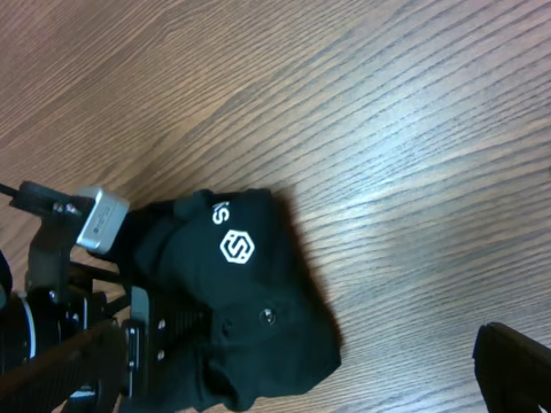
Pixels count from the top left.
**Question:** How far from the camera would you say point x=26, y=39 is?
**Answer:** Around 41.8 cm

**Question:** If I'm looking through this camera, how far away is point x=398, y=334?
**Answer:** Around 28.9 cm

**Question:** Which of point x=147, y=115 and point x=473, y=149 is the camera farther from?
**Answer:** Point x=147, y=115

